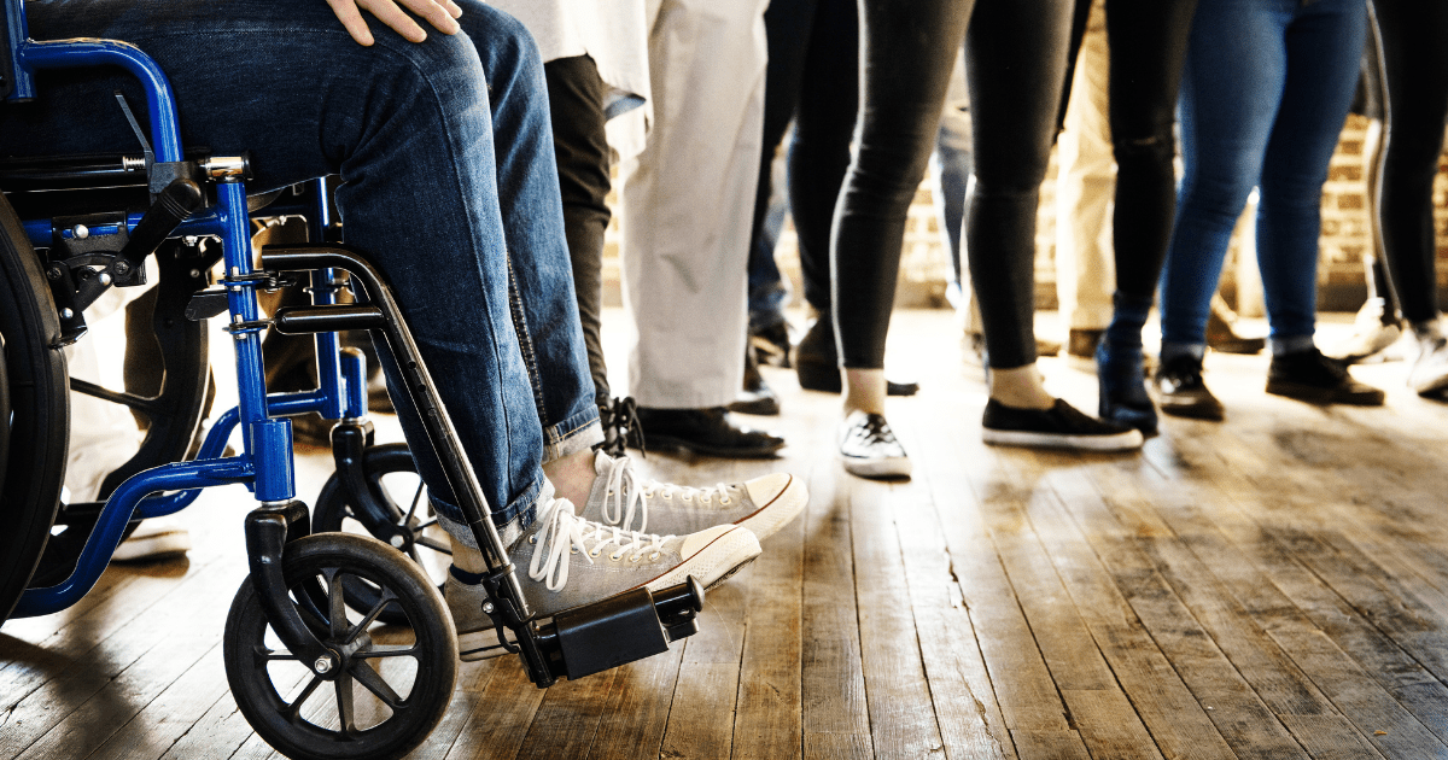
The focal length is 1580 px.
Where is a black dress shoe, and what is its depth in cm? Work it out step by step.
Location: (705, 433)
Edge pixels: (638, 421), (782, 448)
Span in the image = sqrt((782 - 638)**2 + (448 - 421)**2) = 147 px
True span ~ 20.2 cm
Distance from the camera = focal length * true span / span in the image = 1580 * 20.2 / 147 = 217.1 cm
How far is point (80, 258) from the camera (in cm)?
118.0
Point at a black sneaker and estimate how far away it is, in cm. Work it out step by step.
Location: (1055, 428)
Edge pixels: (980, 421), (1143, 439)
Span in the image = sqrt((1143 - 980)**2 + (439 - 421)**2) = 164 px
True span ~ 23.2 cm
Distance from the camera = focal length * true span / span in the image = 1580 * 23.2 / 164 = 223.5 cm
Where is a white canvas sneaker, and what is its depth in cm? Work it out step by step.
Location: (591, 567)
Edge pixels: (443, 596), (753, 536)
Span in the image = sqrt((753 - 443)**2 + (596 - 536)**2) = 316 px
True span ~ 26.5 cm
Distance from the camera = focal length * true span / span in the image = 1580 * 26.5 / 316 = 132.5 cm
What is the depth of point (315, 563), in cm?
117.0
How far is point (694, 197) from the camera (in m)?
2.124
